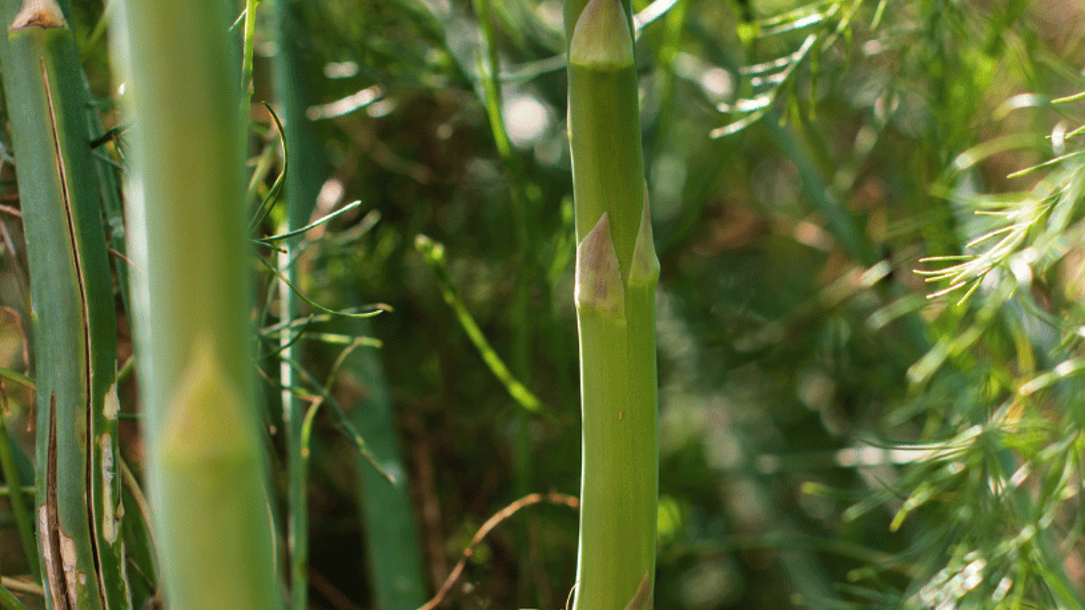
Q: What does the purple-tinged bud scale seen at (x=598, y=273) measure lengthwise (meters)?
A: 0.014
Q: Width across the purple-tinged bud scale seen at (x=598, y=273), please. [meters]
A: 0.007
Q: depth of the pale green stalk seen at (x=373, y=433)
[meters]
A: 0.319
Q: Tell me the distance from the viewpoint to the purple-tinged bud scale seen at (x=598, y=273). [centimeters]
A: 19.3
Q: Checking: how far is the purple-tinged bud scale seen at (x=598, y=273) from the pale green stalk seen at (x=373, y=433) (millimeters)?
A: 144
